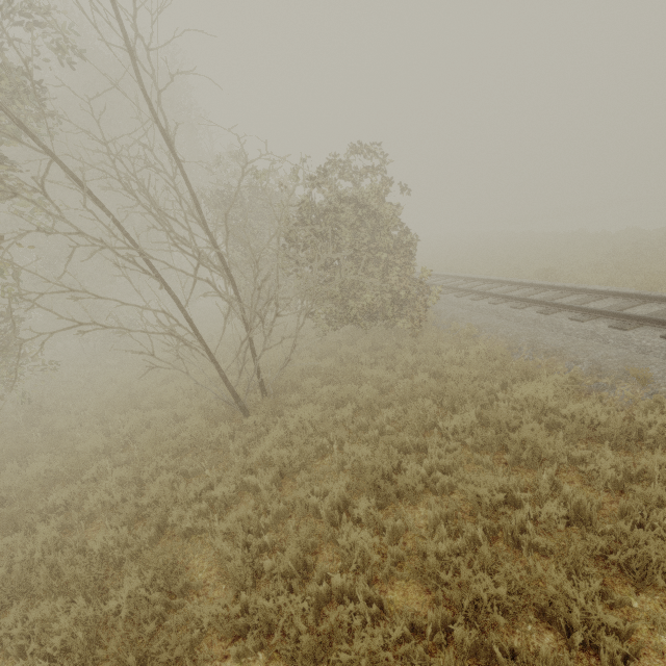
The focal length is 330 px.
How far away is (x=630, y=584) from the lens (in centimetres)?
332

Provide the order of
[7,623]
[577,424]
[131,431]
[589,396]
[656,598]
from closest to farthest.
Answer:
[656,598] < [7,623] < [577,424] < [589,396] < [131,431]

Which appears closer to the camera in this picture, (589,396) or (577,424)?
(577,424)

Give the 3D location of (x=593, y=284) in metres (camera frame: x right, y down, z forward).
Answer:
(9.61, -1.78, 12.28)

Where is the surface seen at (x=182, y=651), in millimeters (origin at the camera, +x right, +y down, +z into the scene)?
(-1383, 2933, 3062)

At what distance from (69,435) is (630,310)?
1441 cm

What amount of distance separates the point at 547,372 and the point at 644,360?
60.7 inches

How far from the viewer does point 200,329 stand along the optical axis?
1894cm

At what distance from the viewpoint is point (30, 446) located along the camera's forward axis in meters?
8.02

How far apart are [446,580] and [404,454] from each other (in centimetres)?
263

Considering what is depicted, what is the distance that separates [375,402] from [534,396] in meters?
3.11

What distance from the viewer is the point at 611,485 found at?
4277mm

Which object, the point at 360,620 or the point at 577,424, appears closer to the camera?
the point at 360,620

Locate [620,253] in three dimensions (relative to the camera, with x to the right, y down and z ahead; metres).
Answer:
(13.49, -3.73, 15.61)

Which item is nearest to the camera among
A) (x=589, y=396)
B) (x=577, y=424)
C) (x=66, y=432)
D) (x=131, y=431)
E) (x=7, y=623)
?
(x=7, y=623)

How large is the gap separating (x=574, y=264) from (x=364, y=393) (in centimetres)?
1336

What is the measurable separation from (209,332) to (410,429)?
13322 mm

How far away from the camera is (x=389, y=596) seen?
144 inches

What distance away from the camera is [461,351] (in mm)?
9117

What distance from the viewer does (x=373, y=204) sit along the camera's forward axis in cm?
934

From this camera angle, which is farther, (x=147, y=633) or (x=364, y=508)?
(x=364, y=508)

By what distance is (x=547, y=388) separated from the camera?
592cm

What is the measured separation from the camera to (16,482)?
609 cm
